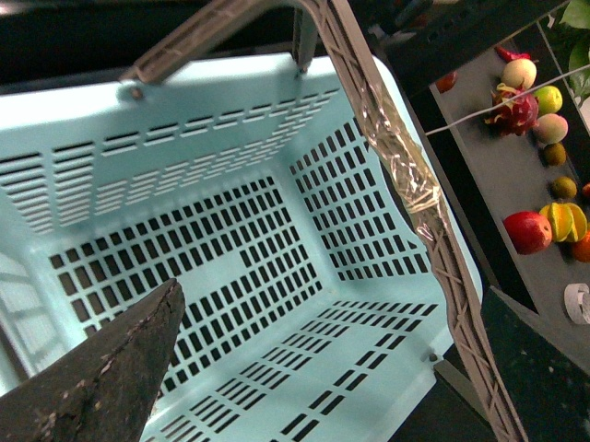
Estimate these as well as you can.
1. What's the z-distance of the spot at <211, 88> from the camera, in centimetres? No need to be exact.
Roughly 25cm from the viewpoint.
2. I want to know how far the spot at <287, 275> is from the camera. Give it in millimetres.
Maybe 487mm.
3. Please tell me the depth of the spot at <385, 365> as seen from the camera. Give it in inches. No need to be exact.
The depth is 13in.
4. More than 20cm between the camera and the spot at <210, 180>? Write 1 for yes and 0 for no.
1
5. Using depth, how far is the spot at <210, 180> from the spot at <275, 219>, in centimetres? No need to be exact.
It comes to 10cm.
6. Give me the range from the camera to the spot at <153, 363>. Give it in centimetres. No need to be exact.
8cm.
